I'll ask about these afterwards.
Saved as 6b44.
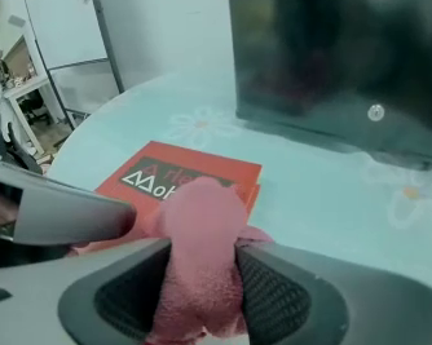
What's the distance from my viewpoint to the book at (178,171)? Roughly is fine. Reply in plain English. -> Its depth is about 222 mm.
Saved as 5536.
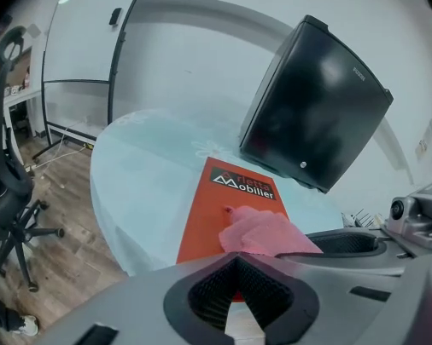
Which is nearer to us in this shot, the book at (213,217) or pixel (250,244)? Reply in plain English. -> Pixel (250,244) is the nearer one.
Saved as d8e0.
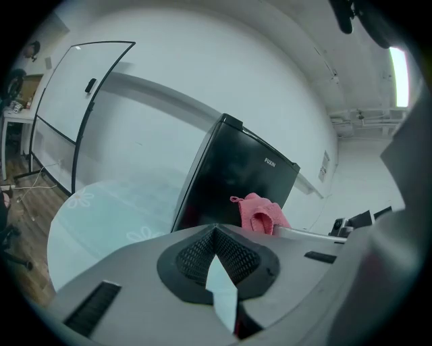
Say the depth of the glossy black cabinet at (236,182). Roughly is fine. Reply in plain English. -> Close to 300 mm.
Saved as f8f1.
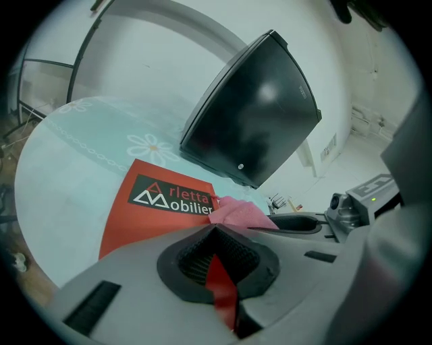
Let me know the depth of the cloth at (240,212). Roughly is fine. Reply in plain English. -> I'd estimate 124 mm.
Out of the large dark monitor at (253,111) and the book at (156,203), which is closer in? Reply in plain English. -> The book is nearer.
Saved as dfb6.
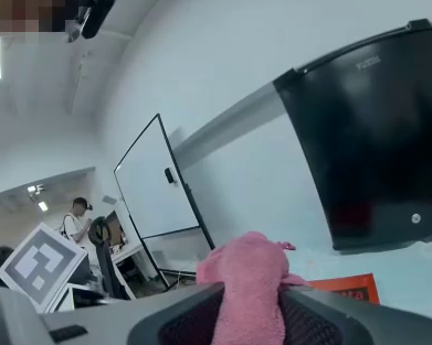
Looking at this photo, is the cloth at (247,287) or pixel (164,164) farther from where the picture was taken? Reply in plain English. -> I think pixel (164,164).
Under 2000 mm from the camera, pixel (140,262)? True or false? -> false
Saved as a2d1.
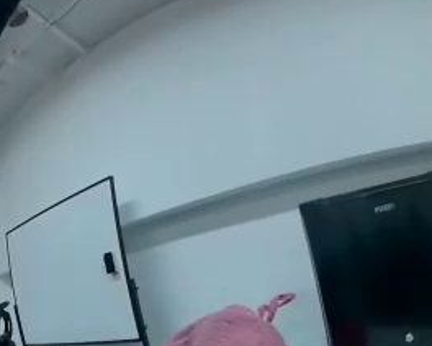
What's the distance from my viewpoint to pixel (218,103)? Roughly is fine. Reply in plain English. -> Depth: 1353 mm.
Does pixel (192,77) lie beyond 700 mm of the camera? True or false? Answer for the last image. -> true
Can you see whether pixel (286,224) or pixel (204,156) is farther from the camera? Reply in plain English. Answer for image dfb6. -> It's pixel (204,156).
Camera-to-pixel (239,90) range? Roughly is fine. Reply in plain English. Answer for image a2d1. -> Maybe 1335 mm.
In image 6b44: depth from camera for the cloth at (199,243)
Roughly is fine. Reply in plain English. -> 105 mm, roughly.
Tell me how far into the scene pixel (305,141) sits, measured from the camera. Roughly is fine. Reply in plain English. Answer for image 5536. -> Somewhere near 327 mm.
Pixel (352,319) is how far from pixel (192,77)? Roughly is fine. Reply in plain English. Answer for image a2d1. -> Roughly 1410 mm.
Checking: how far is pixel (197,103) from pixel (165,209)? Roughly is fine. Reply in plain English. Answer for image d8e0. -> approx 767 mm
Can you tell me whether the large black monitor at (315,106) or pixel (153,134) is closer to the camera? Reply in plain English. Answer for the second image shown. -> Going with the large black monitor at (315,106).
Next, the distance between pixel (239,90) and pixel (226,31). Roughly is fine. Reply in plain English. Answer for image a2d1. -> Roughly 453 mm in a straight line.
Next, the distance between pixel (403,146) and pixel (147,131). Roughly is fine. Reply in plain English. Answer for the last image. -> About 1303 mm apart.
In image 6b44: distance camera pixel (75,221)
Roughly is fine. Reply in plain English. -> 90 mm, roughly.
